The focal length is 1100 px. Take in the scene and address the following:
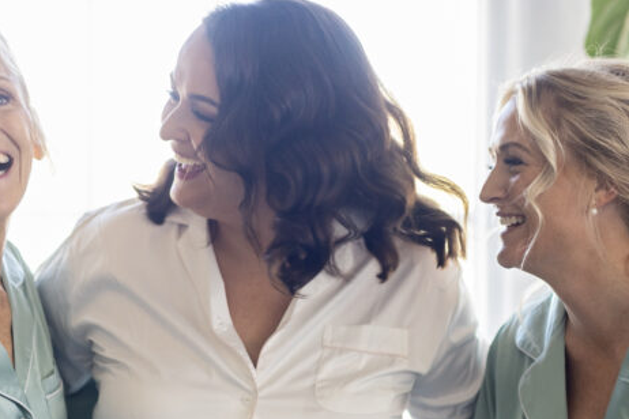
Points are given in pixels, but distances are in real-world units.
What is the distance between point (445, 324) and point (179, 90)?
0.55 metres

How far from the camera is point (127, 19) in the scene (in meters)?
2.91

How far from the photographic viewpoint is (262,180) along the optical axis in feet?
5.51

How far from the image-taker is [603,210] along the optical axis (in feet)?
5.40

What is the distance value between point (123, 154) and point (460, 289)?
1.39 m

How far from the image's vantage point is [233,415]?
1.60 m

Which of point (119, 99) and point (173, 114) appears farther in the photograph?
point (119, 99)

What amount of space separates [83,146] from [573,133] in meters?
1.61

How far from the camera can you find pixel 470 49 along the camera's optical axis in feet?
9.59

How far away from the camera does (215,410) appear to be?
160 centimetres

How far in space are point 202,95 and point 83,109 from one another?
4.21 feet

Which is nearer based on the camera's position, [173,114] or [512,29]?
[173,114]

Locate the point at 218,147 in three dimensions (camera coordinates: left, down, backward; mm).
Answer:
(141, -91, -1656)

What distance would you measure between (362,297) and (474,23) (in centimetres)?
141

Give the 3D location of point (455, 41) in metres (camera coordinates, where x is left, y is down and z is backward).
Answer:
(-0.37, -0.44, -2.93)

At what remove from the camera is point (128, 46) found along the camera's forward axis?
2.91 meters

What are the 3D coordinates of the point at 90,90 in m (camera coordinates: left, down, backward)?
(0.57, -0.30, -2.89)

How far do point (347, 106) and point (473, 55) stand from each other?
1.28 meters

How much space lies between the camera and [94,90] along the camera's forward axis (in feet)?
9.49

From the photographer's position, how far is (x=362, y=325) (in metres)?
1.69

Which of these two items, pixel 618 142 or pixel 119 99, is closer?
pixel 618 142
